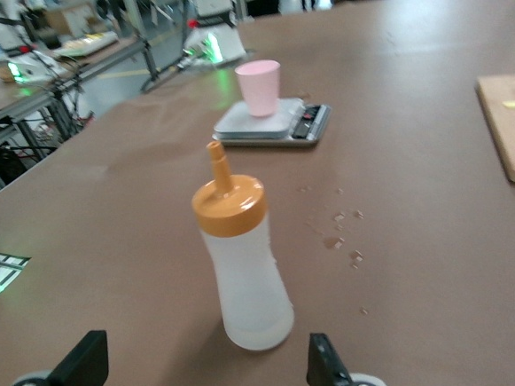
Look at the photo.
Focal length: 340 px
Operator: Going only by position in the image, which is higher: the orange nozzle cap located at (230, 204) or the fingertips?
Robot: the orange nozzle cap located at (230, 204)
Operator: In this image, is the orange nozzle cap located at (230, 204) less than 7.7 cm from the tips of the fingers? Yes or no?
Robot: no
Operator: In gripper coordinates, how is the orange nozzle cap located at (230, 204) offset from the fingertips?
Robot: right by 0.9 cm, up by 5.8 cm, forward by 8.2 cm
